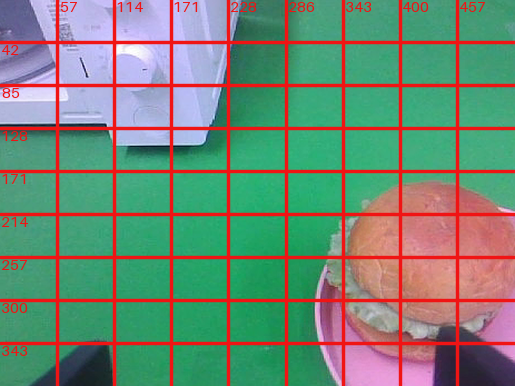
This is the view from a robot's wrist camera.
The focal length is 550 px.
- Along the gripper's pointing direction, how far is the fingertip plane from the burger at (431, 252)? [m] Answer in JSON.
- {"result_m": 0.197}
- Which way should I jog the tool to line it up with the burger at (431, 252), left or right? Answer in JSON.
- {"result": "right"}
